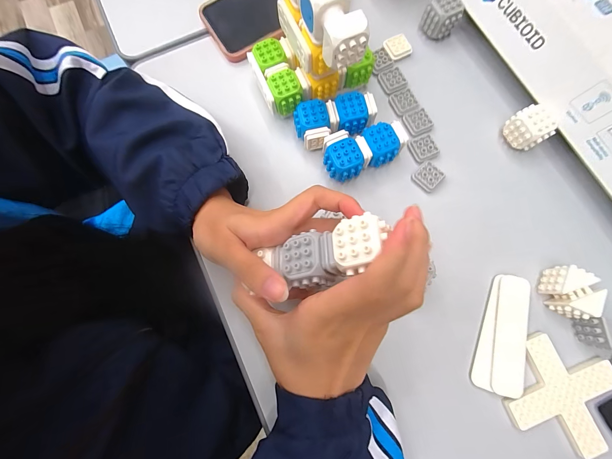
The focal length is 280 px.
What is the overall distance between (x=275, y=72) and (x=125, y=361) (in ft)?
0.957

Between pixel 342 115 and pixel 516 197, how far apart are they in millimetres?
208

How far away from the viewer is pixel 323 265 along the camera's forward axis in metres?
0.178

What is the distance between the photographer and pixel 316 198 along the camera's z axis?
7.71 inches

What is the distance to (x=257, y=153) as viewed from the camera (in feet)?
1.040

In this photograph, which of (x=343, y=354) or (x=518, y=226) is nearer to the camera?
(x=343, y=354)

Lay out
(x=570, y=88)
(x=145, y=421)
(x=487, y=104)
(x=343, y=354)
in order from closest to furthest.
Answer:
(x=343, y=354), (x=145, y=421), (x=570, y=88), (x=487, y=104)

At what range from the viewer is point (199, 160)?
9.87 inches

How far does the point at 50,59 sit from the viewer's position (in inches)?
10.30

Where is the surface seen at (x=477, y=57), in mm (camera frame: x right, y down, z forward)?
(204, -205, 332)

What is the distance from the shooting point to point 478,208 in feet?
0.988

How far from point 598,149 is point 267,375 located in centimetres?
38.4

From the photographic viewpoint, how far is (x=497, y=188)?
304 millimetres

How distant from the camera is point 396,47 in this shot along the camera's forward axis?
326 mm

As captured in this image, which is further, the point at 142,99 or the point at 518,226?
the point at 518,226

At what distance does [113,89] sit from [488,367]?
0.425 meters

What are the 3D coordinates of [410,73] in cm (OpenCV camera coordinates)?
(12.3, -18.3, 32.9)

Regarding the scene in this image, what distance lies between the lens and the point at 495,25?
0.298m

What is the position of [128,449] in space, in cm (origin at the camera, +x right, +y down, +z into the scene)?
(-12.2, 15.1, 19.1)

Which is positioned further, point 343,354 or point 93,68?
point 93,68

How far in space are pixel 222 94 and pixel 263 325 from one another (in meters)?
0.274

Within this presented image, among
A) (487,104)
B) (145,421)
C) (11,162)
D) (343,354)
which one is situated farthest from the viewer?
(487,104)

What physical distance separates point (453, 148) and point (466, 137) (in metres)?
0.021
